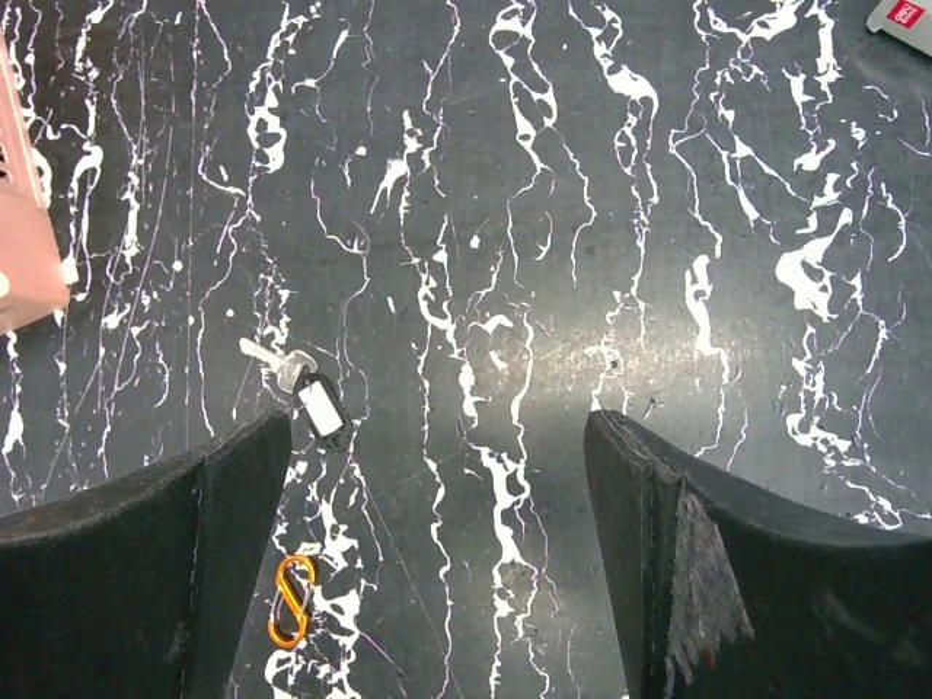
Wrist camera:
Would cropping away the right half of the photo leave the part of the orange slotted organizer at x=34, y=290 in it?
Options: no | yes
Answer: yes
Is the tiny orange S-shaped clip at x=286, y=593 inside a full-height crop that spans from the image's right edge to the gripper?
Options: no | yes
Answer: no
